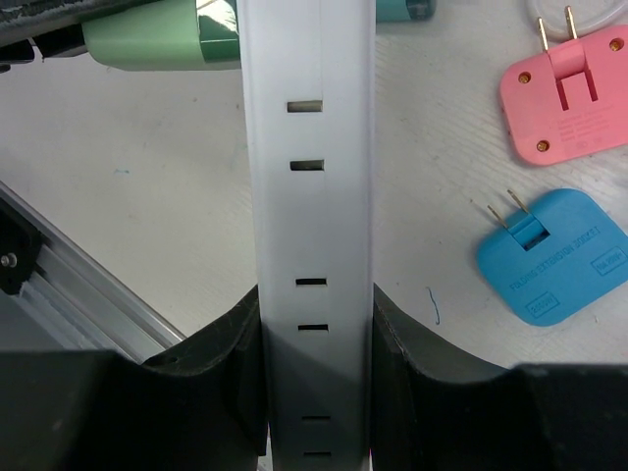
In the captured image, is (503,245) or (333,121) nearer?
(333,121)

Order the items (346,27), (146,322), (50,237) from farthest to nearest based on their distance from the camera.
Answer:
(50,237) > (146,322) > (346,27)

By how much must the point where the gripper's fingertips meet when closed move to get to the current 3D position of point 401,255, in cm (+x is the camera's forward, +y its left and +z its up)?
(9.0, -5.1, 0.9)

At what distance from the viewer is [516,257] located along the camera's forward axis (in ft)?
0.664

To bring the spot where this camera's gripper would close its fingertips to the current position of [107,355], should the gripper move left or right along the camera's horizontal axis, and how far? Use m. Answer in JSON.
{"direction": "left", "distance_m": 0.020}

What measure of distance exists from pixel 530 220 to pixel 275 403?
162 millimetres

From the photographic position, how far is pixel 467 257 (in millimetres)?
226

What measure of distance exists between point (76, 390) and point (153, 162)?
293 millimetres

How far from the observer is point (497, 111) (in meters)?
0.211

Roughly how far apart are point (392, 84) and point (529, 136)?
8.3 centimetres

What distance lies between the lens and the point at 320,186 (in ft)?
0.299

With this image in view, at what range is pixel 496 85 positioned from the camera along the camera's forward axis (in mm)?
210

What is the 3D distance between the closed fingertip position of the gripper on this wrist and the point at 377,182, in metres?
0.111

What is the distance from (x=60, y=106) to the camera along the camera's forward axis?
1.056ft

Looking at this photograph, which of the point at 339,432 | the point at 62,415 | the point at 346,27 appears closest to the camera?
the point at 62,415

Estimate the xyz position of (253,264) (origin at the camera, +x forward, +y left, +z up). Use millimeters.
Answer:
(276, 49, -16)

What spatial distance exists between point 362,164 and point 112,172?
0.940 ft

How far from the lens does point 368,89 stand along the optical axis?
0.087 metres

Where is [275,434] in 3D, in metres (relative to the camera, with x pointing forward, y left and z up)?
(0.109, 0.013, -0.055)

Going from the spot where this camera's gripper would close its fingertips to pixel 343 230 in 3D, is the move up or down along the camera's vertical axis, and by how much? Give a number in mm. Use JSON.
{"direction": "up", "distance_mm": 21}

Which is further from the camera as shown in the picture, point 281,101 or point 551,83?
point 551,83

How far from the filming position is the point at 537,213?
19.8 centimetres

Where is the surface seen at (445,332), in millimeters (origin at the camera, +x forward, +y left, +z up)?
(235, -76, -55)

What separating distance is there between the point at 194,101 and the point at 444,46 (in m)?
0.172

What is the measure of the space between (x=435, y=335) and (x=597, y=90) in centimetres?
16.9

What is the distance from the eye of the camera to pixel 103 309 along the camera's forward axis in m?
0.328

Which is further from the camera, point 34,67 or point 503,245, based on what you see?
point 34,67
